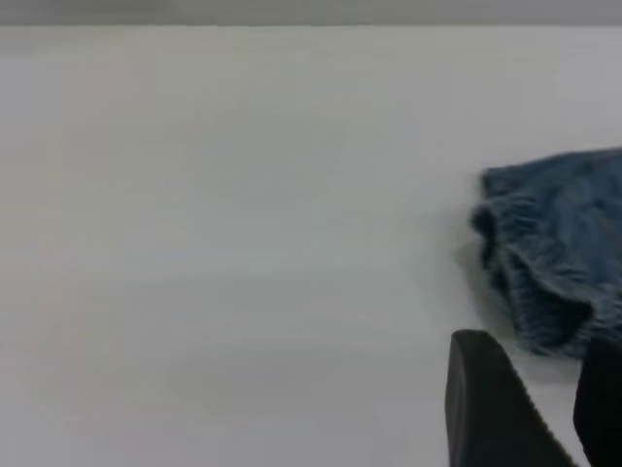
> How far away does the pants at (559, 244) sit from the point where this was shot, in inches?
19.9 inches
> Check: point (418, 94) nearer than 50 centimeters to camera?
No
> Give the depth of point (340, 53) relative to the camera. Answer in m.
0.664 meters
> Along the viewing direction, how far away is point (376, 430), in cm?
42.9 centimeters
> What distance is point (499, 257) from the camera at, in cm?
49.6 centimeters
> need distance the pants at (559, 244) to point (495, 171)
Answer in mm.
99 millimeters
